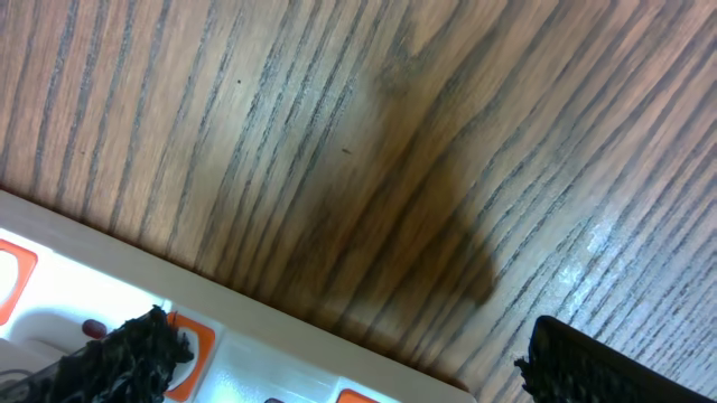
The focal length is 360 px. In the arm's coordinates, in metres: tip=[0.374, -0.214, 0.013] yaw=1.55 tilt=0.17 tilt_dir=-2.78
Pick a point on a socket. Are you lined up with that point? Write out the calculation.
Socket: at (259, 337)
Where the gripper would land: (359, 289)
Offset right in the picture: about -0.028 m
Offset up in the picture: about -0.008 m
Picture right, in the arm's axes = (cos(yaw), sin(yaw)) = (cos(1.55), sin(1.55)) = (0.021, 1.000)
Picture up, in the arm's axes = (-sin(yaw), cos(yaw)) = (-1.000, 0.021)
Move = offset right * picture right + offset up * picture up = -0.028 * (0.021, 1.000) + (-0.008) * (-1.000, 0.021) = (0.007, -0.028) m
Goal = tip + move = (0.374, -0.214) + (0.007, -0.028) = (0.381, -0.242) m
Distance to move = sqrt(0.007^2 + (-0.028)^2) = 0.029 m
Lined up (within 0.02 m)? 0.029 >= 0.02, so no
